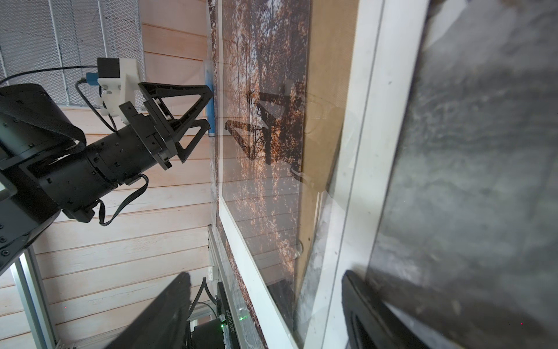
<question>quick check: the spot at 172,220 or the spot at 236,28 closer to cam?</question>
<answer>The spot at 236,28</answer>
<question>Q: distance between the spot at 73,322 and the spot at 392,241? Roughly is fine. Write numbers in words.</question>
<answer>Eighty-five centimetres</answer>
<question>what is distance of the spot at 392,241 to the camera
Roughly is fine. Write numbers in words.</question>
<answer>Seven centimetres</answer>
